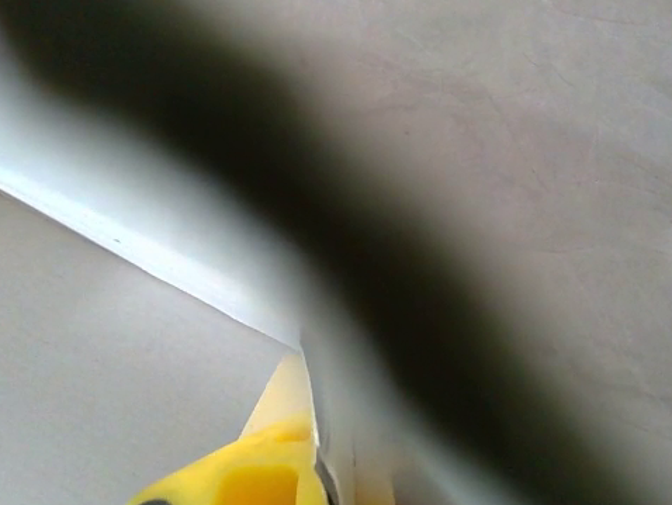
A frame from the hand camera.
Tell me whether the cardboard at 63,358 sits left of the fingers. Yes.
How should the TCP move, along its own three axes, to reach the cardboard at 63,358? Left 0.128 m, then down 0.091 m, then forward 0.132 m.
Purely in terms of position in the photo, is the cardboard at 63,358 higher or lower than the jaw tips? Higher.
